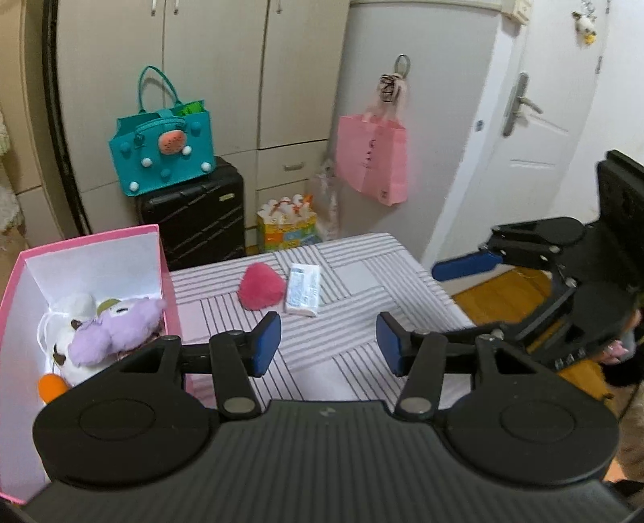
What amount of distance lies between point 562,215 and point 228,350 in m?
1.754

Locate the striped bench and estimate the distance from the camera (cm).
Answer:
(354, 317), 38.7 cm

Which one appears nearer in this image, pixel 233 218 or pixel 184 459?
pixel 184 459

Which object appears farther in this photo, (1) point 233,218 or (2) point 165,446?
(1) point 233,218

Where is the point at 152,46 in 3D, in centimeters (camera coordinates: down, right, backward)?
(-60.6, -51.7, -63.4)

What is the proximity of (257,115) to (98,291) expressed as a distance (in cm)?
89.6

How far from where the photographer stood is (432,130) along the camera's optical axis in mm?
819

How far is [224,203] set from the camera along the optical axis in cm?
90.6

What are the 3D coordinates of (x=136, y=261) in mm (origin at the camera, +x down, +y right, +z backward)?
(15, -228, -313)

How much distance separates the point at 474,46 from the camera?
1.963 feet

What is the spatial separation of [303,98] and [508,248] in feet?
3.562

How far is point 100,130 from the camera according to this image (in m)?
0.683

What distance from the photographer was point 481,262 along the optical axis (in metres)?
0.211

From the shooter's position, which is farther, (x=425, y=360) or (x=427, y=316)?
(x=427, y=316)

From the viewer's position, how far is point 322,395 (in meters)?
0.296

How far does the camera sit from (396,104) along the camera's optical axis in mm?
883

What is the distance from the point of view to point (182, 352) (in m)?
0.088

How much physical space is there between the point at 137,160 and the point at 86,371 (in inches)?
25.75
